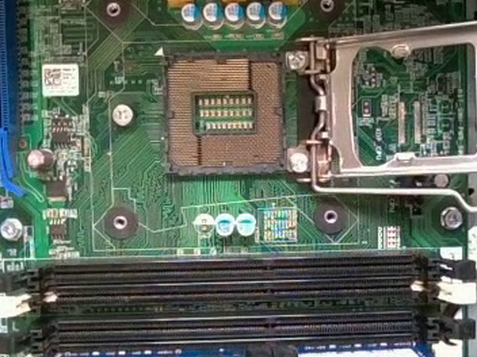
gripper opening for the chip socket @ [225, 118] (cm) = 4.1
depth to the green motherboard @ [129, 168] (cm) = 19.1
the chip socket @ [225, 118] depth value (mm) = 189
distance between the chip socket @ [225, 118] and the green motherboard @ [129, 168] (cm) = 3.8
